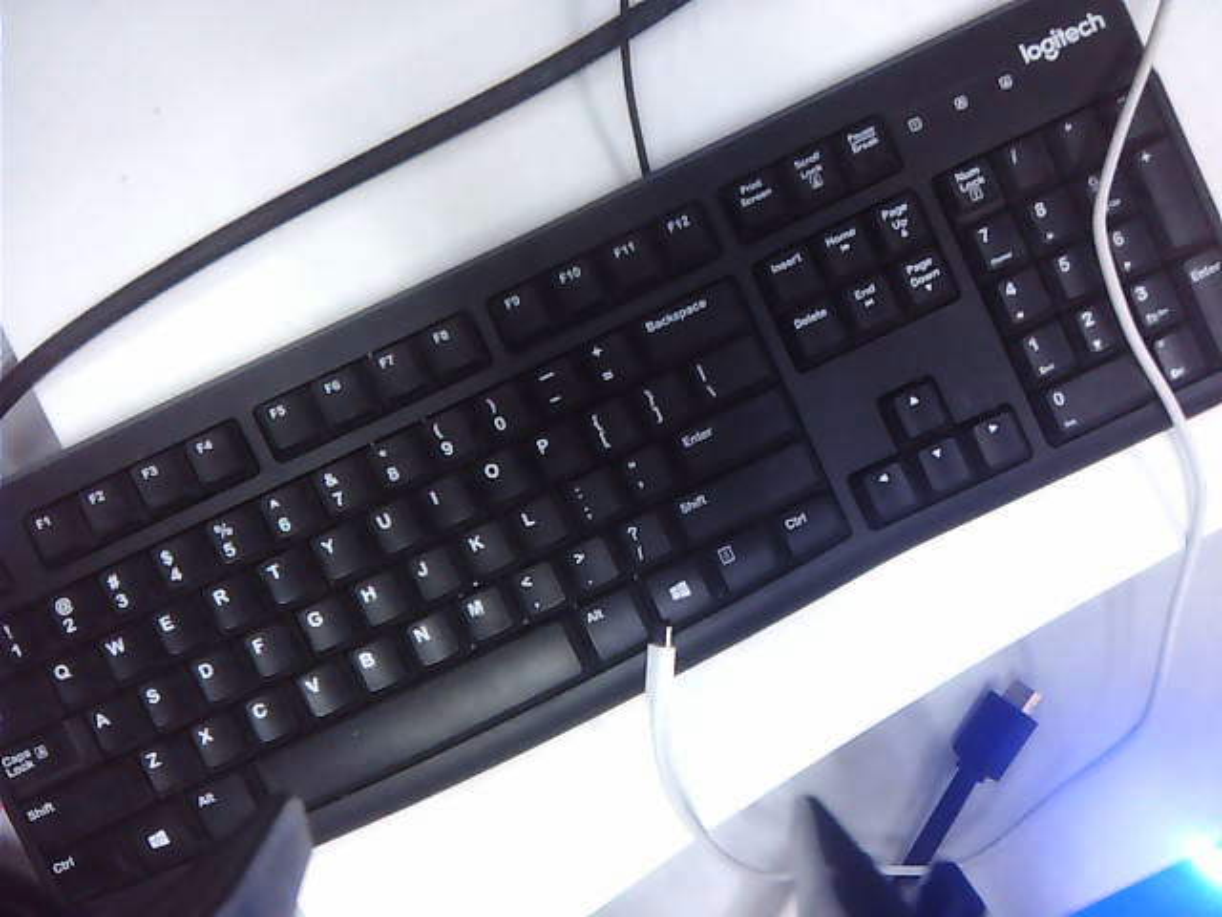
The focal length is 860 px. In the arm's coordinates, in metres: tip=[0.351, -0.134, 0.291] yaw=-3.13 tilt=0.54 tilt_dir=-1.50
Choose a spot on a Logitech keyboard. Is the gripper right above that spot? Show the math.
Logitech keyboard: at (480, 535)
Where the gripper would land: (618, 597)
Offset right in the image: about -0.045 m
Offset up in the image: about 0.020 m
Image right, in the arm's axes = (cos(yaw), sin(yaw)) = (cos(-3.13), sin(-3.13)) = (-1.000, -0.012)
Image up, in the arm's axes = (-sin(yaw), cos(yaw)) = (0.012, -1.000)
Move = offset right * image right + offset up * image up = -0.045 * (-1.000, -0.012) + 0.020 * (0.012, -1.000) = (0.045, -0.019) m
Goal = tip + move = (0.351, -0.134) + (0.045, -0.019) = (0.396, -0.153) m
Distance to move = sqrt(0.045^2 + (-0.019)^2) = 0.049 m
Lined up (within 0.02 m)? 0.049 >= 0.02, so no
